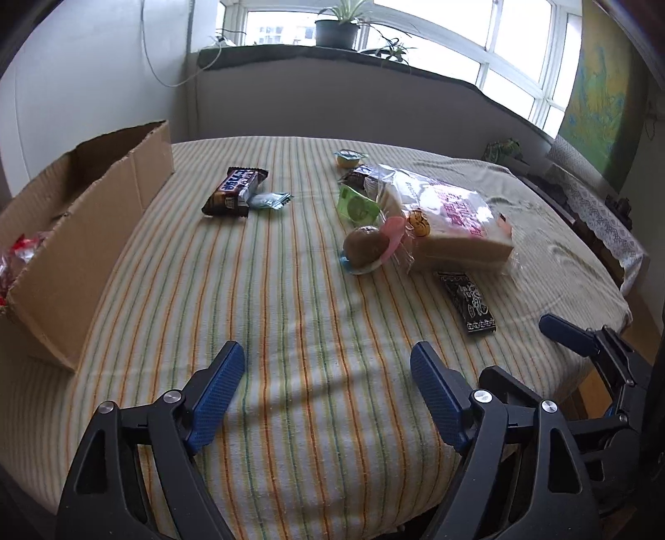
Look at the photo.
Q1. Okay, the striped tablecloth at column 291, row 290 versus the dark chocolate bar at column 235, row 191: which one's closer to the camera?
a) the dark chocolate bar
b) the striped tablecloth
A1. b)

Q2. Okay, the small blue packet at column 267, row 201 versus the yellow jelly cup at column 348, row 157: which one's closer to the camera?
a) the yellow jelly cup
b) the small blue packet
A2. b)

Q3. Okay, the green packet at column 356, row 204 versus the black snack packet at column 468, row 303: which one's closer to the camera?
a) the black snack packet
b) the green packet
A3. a)

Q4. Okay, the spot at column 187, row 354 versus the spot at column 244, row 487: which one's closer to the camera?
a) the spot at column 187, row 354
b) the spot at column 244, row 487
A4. b)

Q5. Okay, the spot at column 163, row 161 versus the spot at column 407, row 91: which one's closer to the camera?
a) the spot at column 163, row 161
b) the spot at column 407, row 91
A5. a)

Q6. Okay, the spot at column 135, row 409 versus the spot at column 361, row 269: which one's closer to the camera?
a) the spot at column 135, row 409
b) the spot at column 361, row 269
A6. a)

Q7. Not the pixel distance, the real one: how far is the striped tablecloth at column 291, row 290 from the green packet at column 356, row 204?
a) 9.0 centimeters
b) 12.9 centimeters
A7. a)

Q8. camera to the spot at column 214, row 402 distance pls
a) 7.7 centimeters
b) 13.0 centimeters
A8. a)

